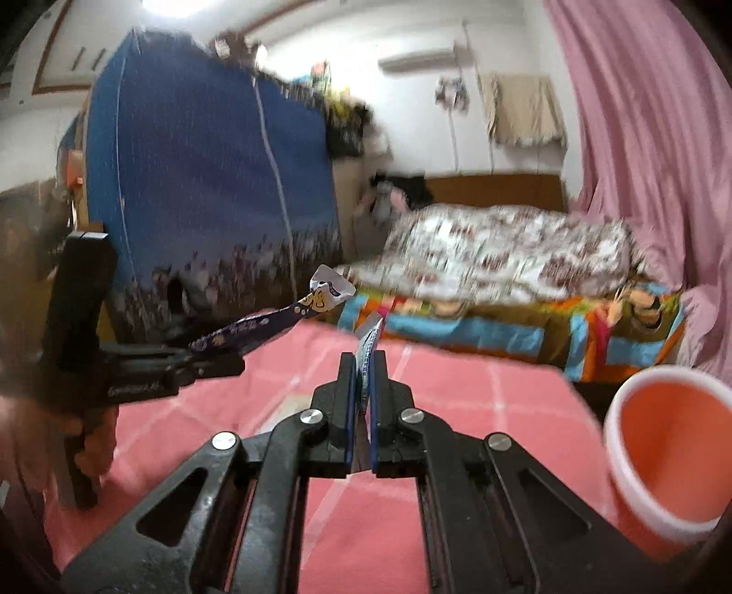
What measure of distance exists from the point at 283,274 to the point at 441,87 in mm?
2318

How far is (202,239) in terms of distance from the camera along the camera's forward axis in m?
0.923

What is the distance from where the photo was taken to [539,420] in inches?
7.33

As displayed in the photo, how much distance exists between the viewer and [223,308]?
101.8 cm

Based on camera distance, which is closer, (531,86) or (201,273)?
(201,273)

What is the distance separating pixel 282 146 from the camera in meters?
1.355

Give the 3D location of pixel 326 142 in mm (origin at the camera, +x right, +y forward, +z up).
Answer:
(-247, 1843, 1079)

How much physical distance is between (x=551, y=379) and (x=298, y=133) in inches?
68.99

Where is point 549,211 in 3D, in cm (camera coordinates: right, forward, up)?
(167.0, 200.7, 69.6)

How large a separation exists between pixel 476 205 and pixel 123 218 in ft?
8.081

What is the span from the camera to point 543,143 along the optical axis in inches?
72.72

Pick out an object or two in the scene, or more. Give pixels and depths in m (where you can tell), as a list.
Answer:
- blue wrapper (274, 322)
- blue wardrobe (206, 182): 0.915 m

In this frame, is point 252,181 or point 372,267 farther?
point 252,181

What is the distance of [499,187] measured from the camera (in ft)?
7.060

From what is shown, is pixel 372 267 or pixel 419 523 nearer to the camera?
pixel 419 523

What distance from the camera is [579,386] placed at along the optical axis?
1.509ft

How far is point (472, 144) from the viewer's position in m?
2.189

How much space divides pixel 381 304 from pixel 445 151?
7.151ft
